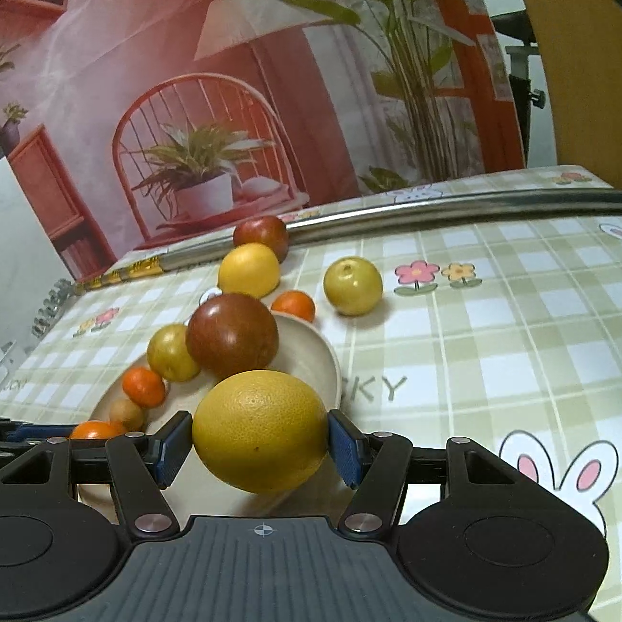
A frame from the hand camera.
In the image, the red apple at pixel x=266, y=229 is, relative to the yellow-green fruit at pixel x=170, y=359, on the right.
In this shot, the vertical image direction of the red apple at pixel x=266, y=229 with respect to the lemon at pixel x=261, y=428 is up.
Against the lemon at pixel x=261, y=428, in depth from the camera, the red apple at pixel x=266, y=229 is farther.
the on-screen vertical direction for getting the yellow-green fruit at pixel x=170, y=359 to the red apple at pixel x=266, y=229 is up
